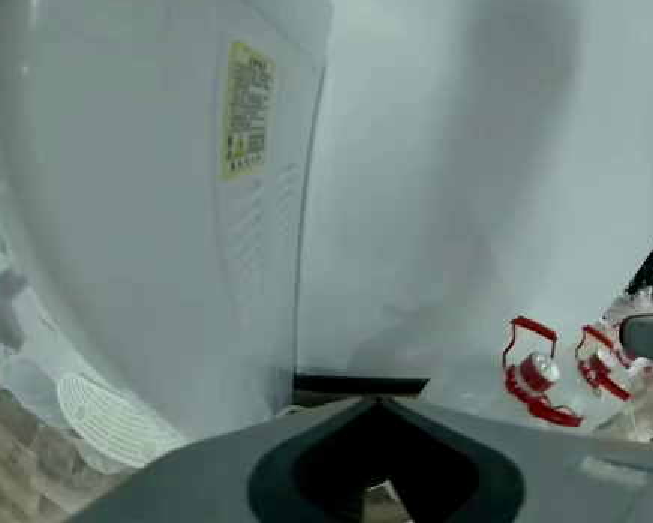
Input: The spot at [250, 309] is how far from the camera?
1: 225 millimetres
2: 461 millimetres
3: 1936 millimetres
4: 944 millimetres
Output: 1
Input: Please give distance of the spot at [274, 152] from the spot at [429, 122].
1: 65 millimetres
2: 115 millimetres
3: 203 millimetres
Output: 3
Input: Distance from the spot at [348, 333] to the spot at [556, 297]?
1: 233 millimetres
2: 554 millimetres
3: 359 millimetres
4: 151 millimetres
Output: 2
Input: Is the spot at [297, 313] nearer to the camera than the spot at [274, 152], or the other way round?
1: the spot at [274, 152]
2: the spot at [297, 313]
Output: 1
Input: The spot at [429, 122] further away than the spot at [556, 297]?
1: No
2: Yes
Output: 1
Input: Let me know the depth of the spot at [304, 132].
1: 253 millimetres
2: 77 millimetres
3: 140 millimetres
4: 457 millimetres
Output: 1
